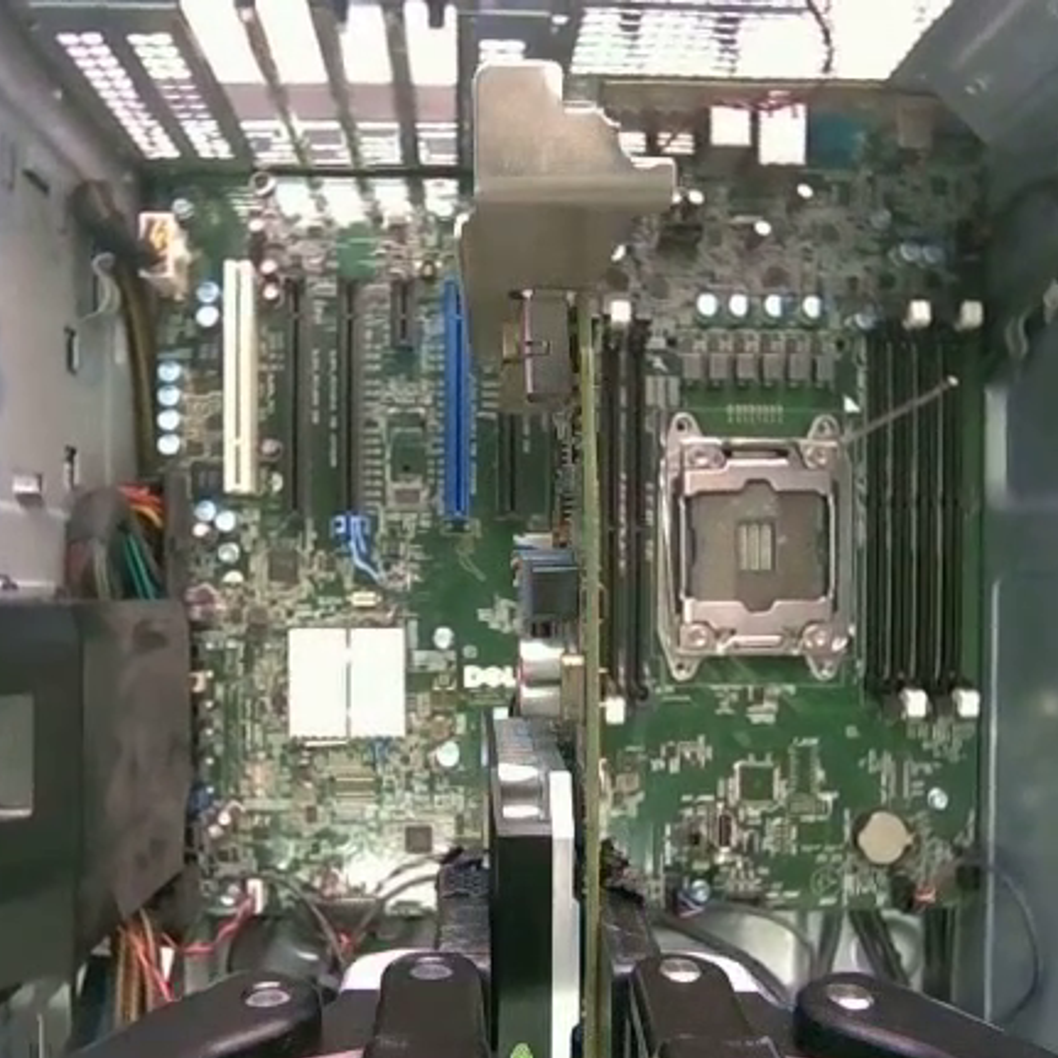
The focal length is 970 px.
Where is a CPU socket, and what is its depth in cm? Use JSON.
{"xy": [757, 509], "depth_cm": 37.4}
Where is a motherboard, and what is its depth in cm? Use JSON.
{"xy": [376, 521], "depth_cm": 37.2}
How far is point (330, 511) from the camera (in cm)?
37.1
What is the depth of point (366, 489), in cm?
37.1
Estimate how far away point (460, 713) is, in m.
0.374
